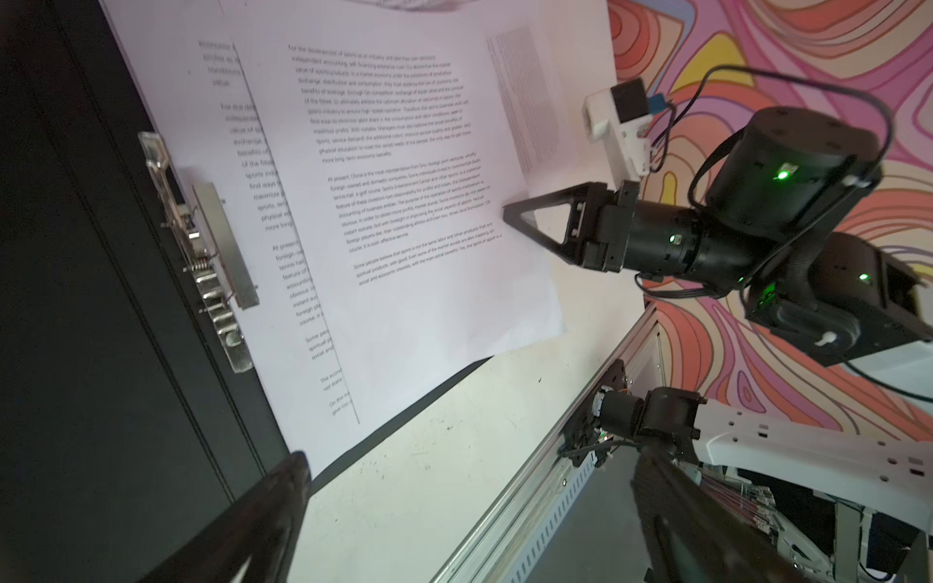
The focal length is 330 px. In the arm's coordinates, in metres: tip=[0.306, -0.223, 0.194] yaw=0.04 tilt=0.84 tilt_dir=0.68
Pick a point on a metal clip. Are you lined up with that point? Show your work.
Metal clip: pixel (218, 252)
Where the gripper would land if lowered vertically: (290, 362)
Error right in the image ≈ -0.042 m
Error up in the image ≈ 0.069 m
Image right, in the arm's axes = (cos(yaw), sin(yaw)) = (cos(0.04), sin(0.04)) = (0.999, 0.040)
Image up, in the arm's axes = (-sin(yaw), cos(yaw)) = (-0.040, 0.999)
Move = error right × image right + error up × image up = -0.042 × (0.999, 0.040) + 0.069 × (-0.040, 0.999) = (-0.045, 0.067) m
Goal = tip + move = (0.306, -0.223) + (-0.045, 0.067) = (0.261, -0.156) m
Length of the move = √((-0.045)² + 0.067²) = 0.081 m
Lined up (within 0.02 m)? 0.081 ≥ 0.02, so no
